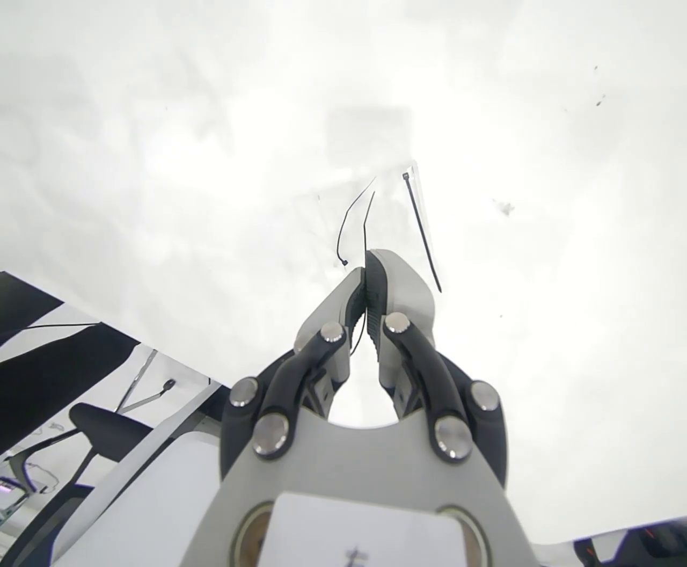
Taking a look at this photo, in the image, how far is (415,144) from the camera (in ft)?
0.598

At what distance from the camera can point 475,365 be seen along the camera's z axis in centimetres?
26.3

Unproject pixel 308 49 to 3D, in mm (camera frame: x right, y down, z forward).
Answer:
(-39, -153, 170)

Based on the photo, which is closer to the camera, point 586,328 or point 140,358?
point 586,328

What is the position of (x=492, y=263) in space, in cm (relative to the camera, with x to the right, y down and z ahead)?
(11.4, -0.1, 21.2)

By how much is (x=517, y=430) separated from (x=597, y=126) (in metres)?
0.328

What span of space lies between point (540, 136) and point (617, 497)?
0.483 meters

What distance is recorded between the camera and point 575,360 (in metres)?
0.239

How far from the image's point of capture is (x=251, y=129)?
20.0 centimetres

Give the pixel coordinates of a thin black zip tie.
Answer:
[365, 236]

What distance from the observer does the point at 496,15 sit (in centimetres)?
14.5

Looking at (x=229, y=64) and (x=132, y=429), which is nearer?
(x=229, y=64)

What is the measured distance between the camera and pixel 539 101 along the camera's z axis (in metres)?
0.159

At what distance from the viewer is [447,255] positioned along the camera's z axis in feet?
0.708

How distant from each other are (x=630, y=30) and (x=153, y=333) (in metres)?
0.546

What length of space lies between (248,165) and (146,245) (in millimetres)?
169

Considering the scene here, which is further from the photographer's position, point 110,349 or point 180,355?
point 110,349

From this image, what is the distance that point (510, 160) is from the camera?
6.93 inches
